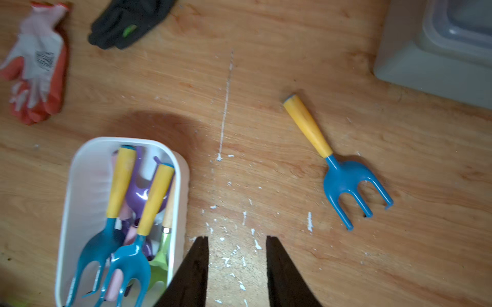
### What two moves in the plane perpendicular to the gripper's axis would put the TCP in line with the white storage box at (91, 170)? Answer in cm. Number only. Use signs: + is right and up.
(-23.8, -5.9)

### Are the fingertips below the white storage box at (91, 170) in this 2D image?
yes

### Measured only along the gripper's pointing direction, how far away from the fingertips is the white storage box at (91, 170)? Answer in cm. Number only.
16.5

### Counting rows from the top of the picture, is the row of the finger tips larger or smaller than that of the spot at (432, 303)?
smaller

